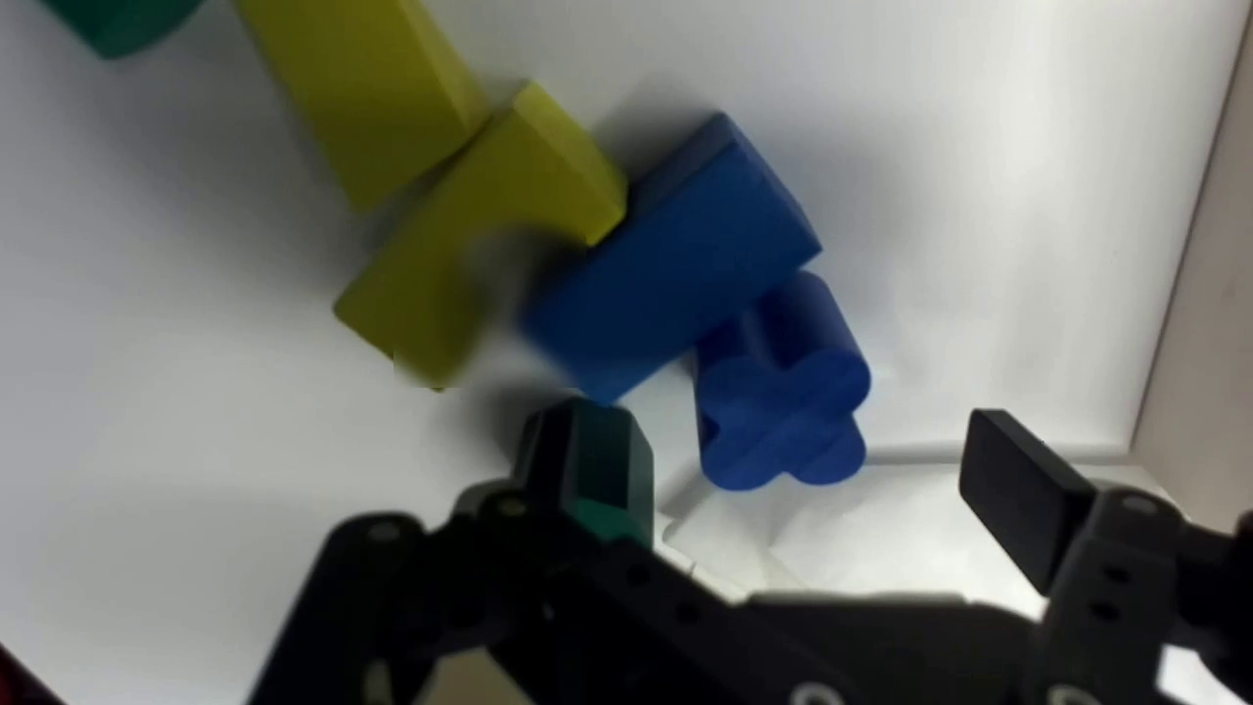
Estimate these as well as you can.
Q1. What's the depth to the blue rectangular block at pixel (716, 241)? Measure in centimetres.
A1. Roughly 13.5 centimetres

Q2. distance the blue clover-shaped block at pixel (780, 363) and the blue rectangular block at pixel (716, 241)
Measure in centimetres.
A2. Roughly 2.6 centimetres

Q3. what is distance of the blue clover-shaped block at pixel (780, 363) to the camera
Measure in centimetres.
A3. Roughly 13.3 centimetres

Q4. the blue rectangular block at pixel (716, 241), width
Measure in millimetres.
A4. Roughly 27 millimetres

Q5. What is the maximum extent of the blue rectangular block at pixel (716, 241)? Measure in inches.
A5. Roughly 2.2 inches

